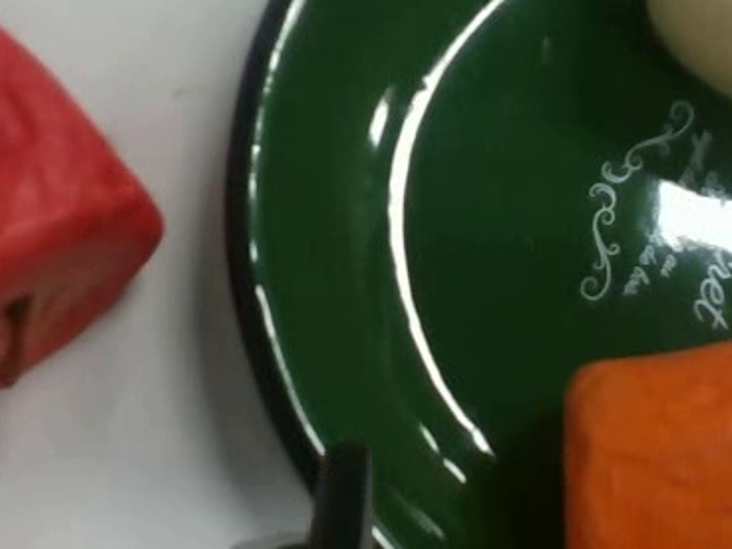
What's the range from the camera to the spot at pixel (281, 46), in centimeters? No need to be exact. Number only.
23
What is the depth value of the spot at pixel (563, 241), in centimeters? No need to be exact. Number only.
26
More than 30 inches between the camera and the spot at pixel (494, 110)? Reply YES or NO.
NO.
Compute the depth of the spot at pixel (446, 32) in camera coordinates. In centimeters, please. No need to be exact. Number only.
26
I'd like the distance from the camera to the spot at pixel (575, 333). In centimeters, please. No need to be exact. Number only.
26
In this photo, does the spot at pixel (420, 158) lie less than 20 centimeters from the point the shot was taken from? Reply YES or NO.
NO.
